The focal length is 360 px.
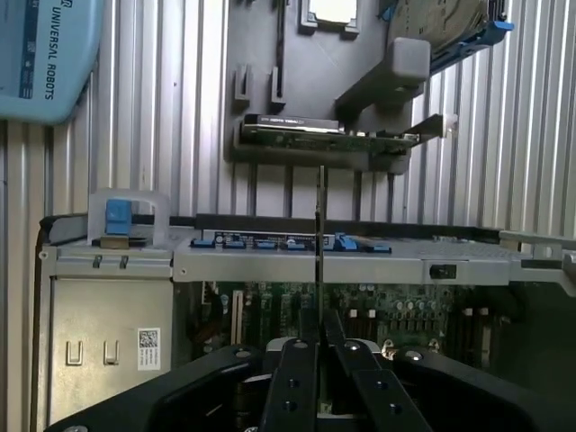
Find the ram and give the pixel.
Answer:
(320, 262)

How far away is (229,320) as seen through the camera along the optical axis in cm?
36.2

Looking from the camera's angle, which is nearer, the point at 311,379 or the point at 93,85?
the point at 311,379

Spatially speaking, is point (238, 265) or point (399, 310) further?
point (399, 310)

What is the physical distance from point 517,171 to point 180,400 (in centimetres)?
48.1

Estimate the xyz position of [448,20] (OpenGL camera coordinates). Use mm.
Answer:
(131, 162, -284)

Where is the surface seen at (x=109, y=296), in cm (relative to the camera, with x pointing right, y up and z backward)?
(-10.3, -4.4, -20.3)

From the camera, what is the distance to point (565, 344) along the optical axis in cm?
31.7

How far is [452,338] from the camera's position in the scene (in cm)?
40.6

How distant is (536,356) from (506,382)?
336mm

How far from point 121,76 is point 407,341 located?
0.414 m

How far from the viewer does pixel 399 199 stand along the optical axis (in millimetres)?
411

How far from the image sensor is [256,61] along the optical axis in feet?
1.201

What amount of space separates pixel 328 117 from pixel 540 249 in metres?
0.231

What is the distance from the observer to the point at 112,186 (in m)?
0.352

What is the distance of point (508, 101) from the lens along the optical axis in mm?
430

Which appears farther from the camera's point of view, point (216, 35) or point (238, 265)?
point (216, 35)

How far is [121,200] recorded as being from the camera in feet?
0.679
